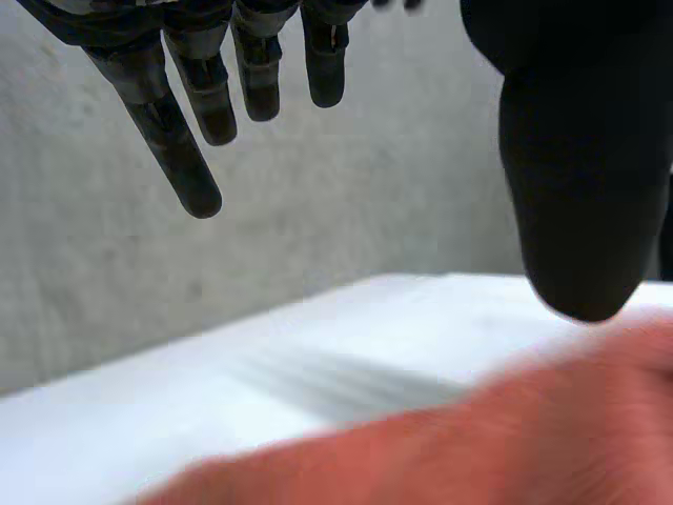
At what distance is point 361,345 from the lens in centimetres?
49.3

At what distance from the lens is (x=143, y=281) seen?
0.613 metres

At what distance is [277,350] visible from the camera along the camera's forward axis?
1.694 feet

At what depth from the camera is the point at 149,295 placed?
0.619 metres

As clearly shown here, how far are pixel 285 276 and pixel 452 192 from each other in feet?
1.949

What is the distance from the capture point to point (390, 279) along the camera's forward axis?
33.99 inches

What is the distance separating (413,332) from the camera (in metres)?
0.509

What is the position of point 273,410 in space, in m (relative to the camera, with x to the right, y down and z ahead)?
(-0.056, 0.136, 0.361)

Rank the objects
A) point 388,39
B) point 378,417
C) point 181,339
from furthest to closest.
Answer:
point 388,39 > point 181,339 > point 378,417

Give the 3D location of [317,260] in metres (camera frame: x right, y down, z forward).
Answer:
(-0.041, 0.009, 0.833)

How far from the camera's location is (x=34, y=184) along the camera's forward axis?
0.523 meters

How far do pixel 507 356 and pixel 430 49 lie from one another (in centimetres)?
92.6

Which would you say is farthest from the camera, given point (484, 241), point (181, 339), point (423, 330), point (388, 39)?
point (484, 241)

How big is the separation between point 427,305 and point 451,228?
571 mm

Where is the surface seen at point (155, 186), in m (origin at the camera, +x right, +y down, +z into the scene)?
(-0.276, -0.105, 0.623)

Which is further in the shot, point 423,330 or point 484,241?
point 484,241

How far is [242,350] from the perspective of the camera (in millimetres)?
539

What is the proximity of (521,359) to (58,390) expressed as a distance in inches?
20.80

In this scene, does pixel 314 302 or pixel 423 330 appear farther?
pixel 314 302

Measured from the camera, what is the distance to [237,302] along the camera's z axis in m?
0.716

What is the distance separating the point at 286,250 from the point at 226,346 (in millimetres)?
257

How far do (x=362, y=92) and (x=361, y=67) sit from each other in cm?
5.3

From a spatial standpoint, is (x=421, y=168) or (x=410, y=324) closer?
(x=410, y=324)
